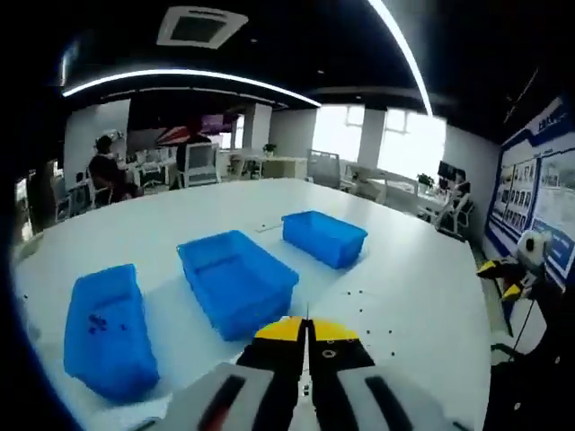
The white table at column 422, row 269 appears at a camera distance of 38 centimetres.
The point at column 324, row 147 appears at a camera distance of 479 centimetres.
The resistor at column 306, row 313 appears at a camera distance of 25 centimetres.
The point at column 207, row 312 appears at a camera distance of 19 centimetres.
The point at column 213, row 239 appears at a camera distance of 29 centimetres.
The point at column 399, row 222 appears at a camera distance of 70 centimetres.
